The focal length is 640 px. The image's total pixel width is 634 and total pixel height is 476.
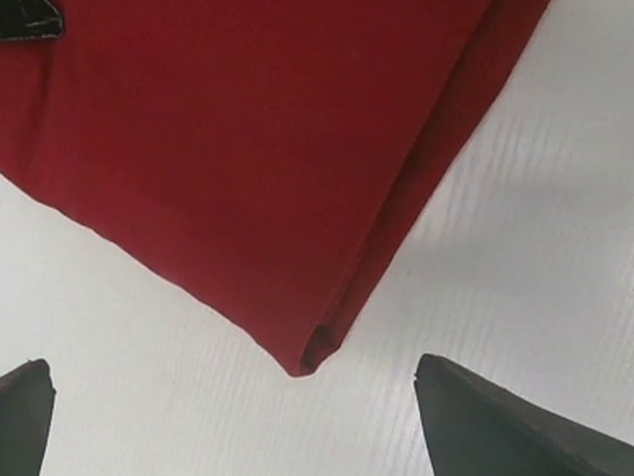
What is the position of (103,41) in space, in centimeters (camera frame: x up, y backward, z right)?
(10.7, -34.4, -11.7)

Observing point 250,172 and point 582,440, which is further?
point 250,172

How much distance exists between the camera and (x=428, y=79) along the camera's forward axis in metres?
0.29

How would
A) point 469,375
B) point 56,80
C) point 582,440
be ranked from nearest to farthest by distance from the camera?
point 582,440
point 469,375
point 56,80

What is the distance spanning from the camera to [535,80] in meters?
0.27

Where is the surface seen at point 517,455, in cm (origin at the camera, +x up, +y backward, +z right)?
(-3.3, -9.8, 3.0)

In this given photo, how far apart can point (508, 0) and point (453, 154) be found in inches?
2.46

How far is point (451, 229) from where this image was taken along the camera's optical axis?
11.42 inches

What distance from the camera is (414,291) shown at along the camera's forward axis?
0.30 m

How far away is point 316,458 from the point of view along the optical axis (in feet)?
1.07

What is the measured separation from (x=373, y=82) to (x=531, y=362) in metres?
0.14

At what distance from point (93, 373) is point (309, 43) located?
22.8 centimetres

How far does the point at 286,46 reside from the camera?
0.31m

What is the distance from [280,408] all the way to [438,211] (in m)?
0.13

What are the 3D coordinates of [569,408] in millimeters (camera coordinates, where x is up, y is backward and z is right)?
(-74, -283, 108)

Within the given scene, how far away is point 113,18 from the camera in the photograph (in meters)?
0.34

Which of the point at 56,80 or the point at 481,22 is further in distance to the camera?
the point at 56,80

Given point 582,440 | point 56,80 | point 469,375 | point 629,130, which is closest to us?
point 582,440

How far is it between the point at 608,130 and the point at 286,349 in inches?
6.76

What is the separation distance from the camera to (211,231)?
33.2 cm

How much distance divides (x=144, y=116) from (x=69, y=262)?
104 mm

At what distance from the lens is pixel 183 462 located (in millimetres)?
353
